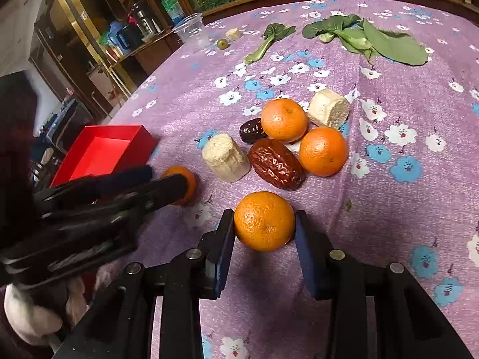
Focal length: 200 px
length (the red date at pixel 276,163): 45 millimetres
the green olive-like fruit at pixel 223,44 camera range: 349 millimetres
more distant of the small bok choy at pixel 267,41 / the dark date at pixel 251,130: The small bok choy
the red date at pixel 276,163 width (real): 27 millimetres
